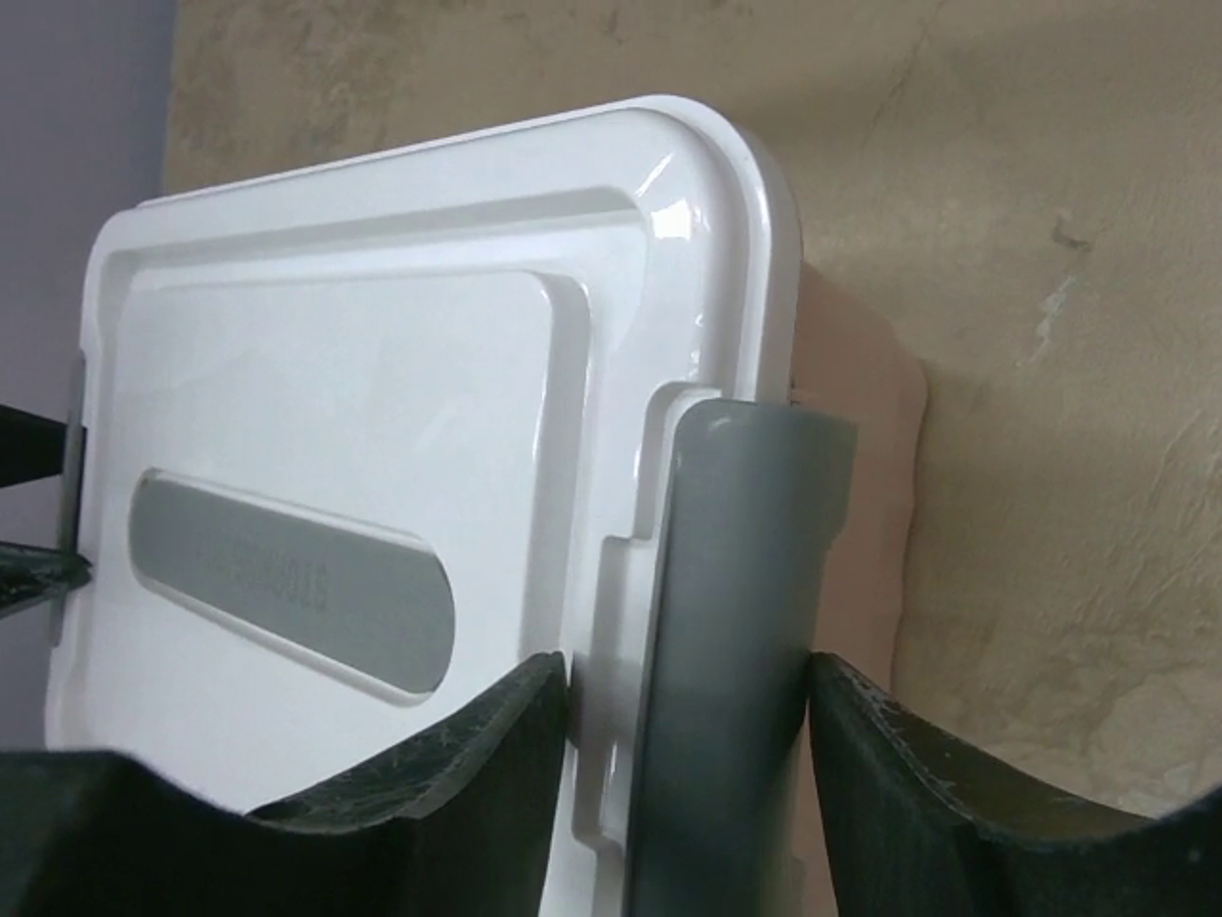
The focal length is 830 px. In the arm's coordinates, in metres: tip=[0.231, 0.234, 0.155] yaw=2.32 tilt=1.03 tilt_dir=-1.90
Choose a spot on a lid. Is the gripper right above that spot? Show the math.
Lid: pixel (413, 333)
Where the gripper would land: (687, 673)
Error right in the image ≈ -0.065 m
Error up in the image ≈ 0.070 m
Image right, in the arm's axes = (cos(yaw), sin(yaw)) = (cos(2.32), sin(2.32)) = (-0.681, 0.732)
Image up, in the arm's axes = (-sin(yaw), cos(yaw)) = (-0.732, -0.681)
Move = error right * image right + error up * image up = -0.065 * (-0.681, 0.732) + 0.070 * (-0.732, -0.681) = (-0.007, -0.095) m
New position = tip + move = (0.231, 0.234) + (-0.007, -0.095) = (0.224, 0.139) m
Length of the move = sqrt((-0.007)^2 + (-0.095)^2) = 0.095 m
Lined up (within 0.02 m)? 0.095 >= 0.02, so no
